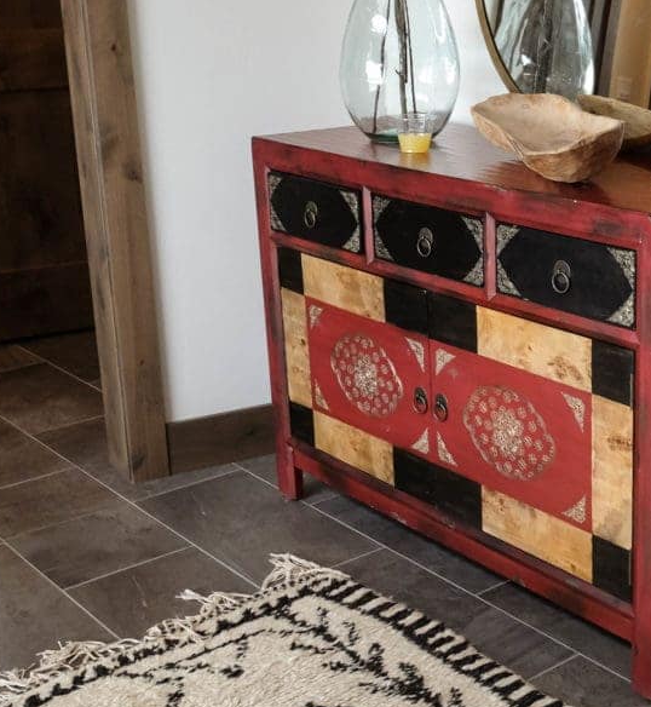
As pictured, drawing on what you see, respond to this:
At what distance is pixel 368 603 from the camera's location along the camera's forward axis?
2.42m

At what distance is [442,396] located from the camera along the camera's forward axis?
7.84ft

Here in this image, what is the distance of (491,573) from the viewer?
255cm

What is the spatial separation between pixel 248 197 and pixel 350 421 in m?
0.75

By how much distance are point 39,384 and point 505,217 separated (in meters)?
2.16

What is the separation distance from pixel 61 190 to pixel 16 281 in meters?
0.35

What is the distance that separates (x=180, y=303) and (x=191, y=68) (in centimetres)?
58

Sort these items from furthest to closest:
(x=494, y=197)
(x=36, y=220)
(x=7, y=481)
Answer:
(x=36, y=220), (x=7, y=481), (x=494, y=197)

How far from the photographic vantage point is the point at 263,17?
303 cm

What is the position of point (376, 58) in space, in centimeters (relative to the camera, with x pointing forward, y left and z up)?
(260, -11, 62)

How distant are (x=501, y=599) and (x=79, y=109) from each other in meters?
1.49

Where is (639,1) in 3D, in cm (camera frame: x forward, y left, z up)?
(238, -60, 67)

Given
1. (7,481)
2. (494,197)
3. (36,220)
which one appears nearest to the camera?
(494,197)

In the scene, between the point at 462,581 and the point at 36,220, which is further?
the point at 36,220

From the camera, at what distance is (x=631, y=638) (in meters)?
2.11

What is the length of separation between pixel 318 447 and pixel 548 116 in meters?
0.91

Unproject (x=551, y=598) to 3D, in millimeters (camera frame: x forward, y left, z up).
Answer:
(2271, -408, -443)

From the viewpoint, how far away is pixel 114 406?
3.12m

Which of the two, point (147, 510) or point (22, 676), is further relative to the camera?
point (147, 510)

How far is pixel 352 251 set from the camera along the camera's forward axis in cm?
253

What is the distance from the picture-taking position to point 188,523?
2854mm

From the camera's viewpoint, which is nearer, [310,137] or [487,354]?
[487,354]

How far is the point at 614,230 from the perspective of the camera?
1928mm
